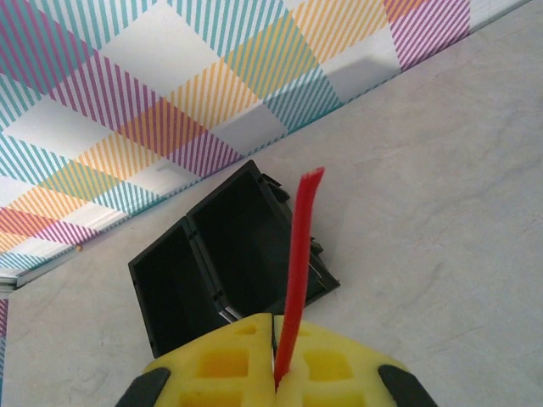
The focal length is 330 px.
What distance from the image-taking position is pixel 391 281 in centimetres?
37.8

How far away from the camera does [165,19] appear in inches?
12.44

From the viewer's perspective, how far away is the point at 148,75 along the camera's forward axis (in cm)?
36.8

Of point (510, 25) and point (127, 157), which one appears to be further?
point (127, 157)

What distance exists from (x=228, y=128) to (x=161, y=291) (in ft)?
0.84

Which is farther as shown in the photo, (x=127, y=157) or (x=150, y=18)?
(x=127, y=157)

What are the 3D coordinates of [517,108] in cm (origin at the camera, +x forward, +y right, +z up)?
(36.1, 27.3, 10.5)

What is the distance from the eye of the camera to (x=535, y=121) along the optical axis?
35.0cm

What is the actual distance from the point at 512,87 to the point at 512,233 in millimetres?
166

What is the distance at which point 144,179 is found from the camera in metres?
0.55

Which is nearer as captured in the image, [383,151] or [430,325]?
[430,325]

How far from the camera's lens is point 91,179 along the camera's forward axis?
1.691ft

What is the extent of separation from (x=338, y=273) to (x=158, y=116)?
0.30 meters

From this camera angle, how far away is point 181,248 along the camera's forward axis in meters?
0.50

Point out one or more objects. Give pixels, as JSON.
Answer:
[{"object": "red cable", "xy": [297, 255]}]

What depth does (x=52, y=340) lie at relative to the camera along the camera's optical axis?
647 mm

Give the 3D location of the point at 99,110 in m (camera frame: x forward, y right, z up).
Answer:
(0.397, -0.201, 0.113)

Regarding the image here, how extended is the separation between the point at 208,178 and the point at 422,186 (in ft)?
1.12
